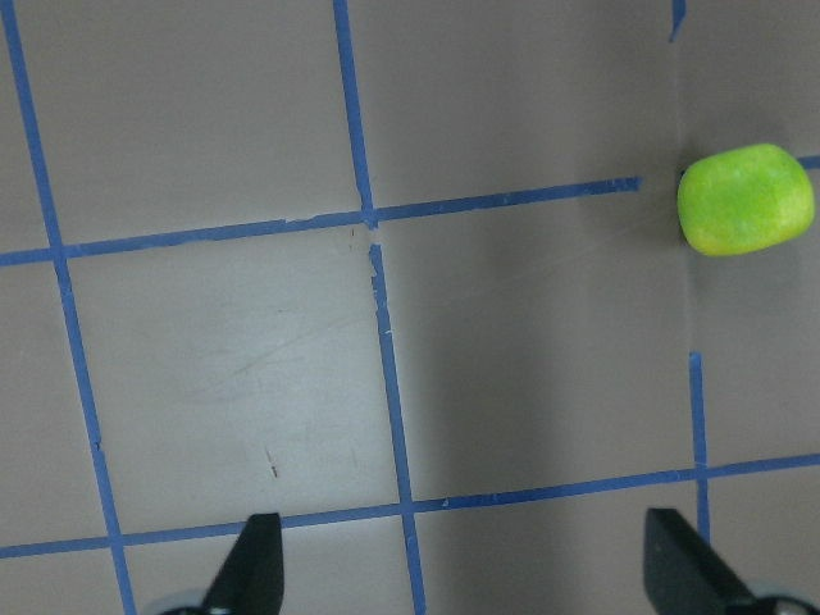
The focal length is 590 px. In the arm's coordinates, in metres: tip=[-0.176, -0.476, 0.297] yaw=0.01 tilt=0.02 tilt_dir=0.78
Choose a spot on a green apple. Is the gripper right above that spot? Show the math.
Green apple: pixel (747, 197)
Spot straight below the gripper: (427, 343)
Gap right in the picture ≈ 0.205 m
Gap up in the picture ≈ 0.101 m
Picture right, in the arm's axes = (cos(yaw), sin(yaw)) = (cos(0.01), sin(0.01)) = (1.000, 0.010)
Picture up, in the arm's axes = (-sin(yaw), cos(yaw)) = (-0.010, 1.000)
Move = gap right · picture right + gap up · picture up = 0.205 · (1.000, 0.010) + 0.101 · (-0.010, 1.000) = (0.204, 0.103) m
Target = tip + move = (-0.176, -0.476) + (0.204, 0.103) = (0.028, -0.373) m
Distance to move = √(0.204² + 0.103²) = 0.229 m
Lined up (within 0.02 m)? 0.229 ≥ 0.02, so no
